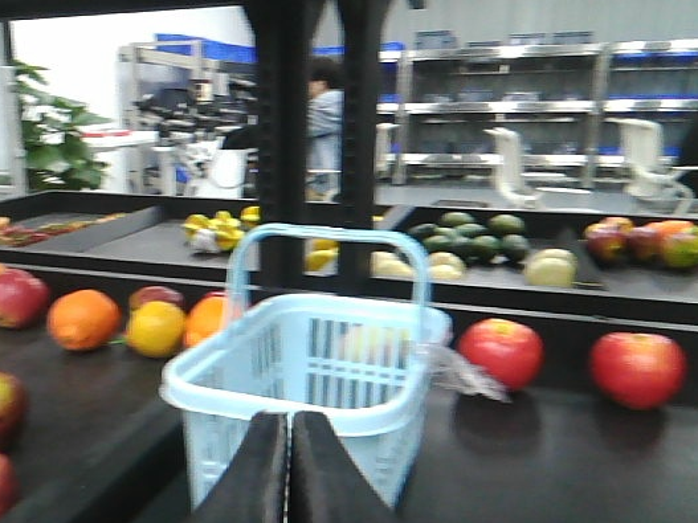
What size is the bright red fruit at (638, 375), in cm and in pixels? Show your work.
Real size ≈ 8.8 cm
Edge pixels: (638, 332), (638, 408)
Apparent size = 408 − 332 = 76 px
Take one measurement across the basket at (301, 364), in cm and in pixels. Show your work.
Real size ≈ 21.0 cm
Edge pixels: (166, 365), (428, 364)
Apparent size = √((428 − 166)² + (365 − 364)²) = 262 px
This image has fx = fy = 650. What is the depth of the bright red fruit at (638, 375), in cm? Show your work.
Distance from the camera = focal length × real size ÷ apparent size = 650 × 8.8 ÷ 76 = 75.3 cm
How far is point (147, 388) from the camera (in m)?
0.849
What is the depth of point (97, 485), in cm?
52.1
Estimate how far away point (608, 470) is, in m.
0.651
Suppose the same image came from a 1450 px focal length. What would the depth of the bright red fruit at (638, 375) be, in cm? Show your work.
Distance from the camera = focal length × real size ÷ apparent size = 1450 × 8.8 ÷ 76 = 167.9 cm
